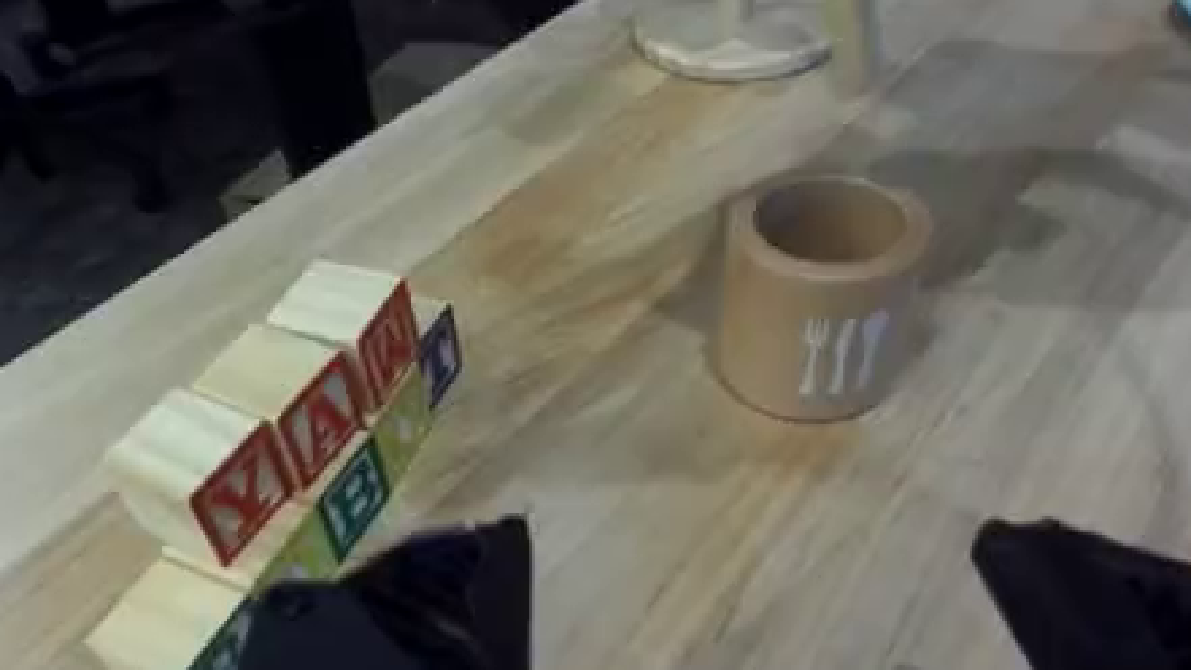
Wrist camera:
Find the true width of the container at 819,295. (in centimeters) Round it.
~6 cm

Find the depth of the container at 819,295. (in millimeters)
~279 mm

